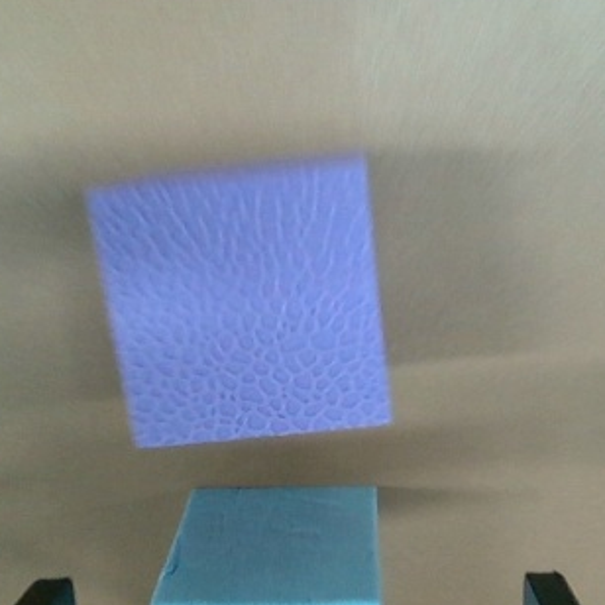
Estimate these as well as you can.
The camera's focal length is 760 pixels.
From this vantage point, how far off is the purple block at [242, 301], in cm?
Answer:
16.2 centimetres
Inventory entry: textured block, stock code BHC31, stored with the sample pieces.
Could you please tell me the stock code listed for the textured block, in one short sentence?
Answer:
The stock code listed for the textured block is BHC31.
Jaw opening for the purple block at [242, 301], in cm?
Answer:
5.8 centimetres
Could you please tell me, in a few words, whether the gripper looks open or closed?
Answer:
Open, with its tips apart.
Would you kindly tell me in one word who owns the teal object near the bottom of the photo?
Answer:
Unknown.
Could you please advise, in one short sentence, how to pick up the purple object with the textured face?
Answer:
Grip it gently by two opposite sides so that its textured face isn't scuffed.
